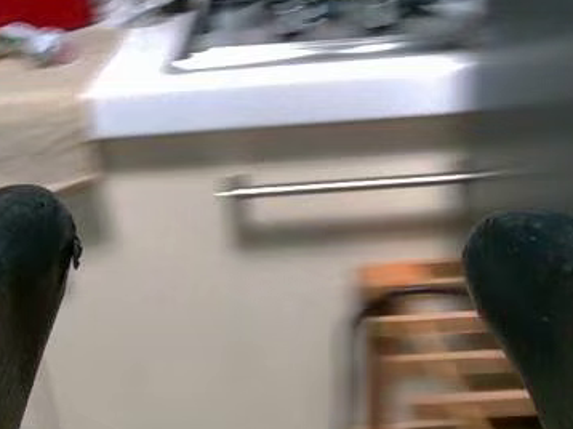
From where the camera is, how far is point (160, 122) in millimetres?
500

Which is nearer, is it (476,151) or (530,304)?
(530,304)

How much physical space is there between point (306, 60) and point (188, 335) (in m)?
0.266

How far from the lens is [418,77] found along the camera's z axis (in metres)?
0.489

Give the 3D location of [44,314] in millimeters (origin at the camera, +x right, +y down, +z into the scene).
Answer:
(-34, 14, 89)

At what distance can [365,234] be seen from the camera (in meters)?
0.549

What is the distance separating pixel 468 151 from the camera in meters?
0.469

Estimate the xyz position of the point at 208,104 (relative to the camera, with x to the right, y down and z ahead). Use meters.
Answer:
(-0.062, -0.085, 0.496)

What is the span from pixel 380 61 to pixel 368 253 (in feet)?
0.526

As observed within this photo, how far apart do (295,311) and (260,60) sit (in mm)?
221

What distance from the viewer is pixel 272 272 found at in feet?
1.845

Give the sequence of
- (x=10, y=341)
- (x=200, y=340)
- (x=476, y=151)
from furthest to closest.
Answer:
(x=200, y=340), (x=476, y=151), (x=10, y=341)

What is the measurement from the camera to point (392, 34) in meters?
0.541

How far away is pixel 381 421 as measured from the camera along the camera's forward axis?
597mm

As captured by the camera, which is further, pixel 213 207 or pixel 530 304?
pixel 213 207

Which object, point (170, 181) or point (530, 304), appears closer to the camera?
point (530, 304)

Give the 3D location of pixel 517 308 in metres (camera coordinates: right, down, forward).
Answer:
(0.032, 0.013, 0.094)

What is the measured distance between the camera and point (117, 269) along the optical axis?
557mm

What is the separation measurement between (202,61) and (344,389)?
0.326 meters

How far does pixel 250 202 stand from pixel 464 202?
0.551 ft

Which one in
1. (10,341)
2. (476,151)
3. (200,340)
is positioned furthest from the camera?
(200,340)

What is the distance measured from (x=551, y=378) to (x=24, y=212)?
7.3 cm

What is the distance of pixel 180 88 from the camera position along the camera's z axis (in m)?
0.497
